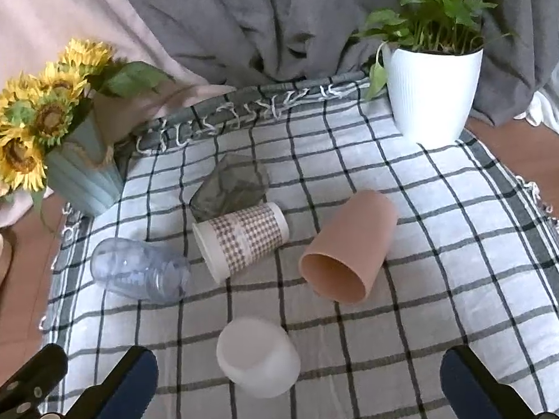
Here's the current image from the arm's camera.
1. Which way should the wrist camera pan, left or right, to push the white planter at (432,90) out of the image soonest?
Left
2. Which sits closer to the frame's right border: the houndstooth paper cup at (232,242) or the white planter?
The white planter
3. To help a person at the camera spot the pink cup at (341,282), should I tell them it's right or left of the frosted white cup at (257,355)?
Right
4. Suppose the image is a map with north at the top. Is the frosted white cup at (257,355) north of the houndstooth paper cup at (232,242)?
No
5. Compared with the white planter, does the houndstooth paper cup at (232,242) have more room between it and the photo's bottom edge?
No
6. In the camera view, does sliding the frosted white cup at (257,355) toward the pink cup at (341,282) mean moving it left or right?
Right
